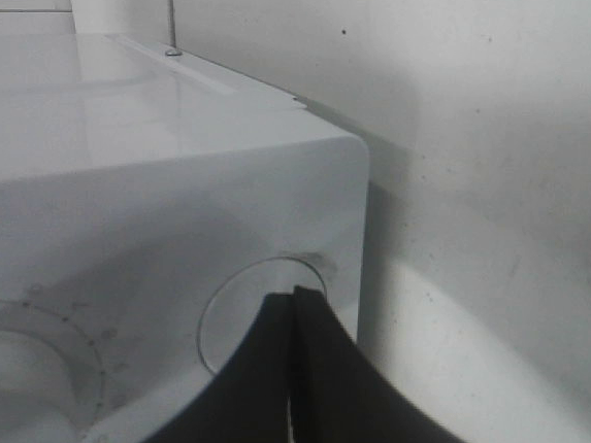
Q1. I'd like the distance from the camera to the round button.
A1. 0.130 meters

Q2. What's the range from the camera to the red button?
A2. I don't see any red button in this image.

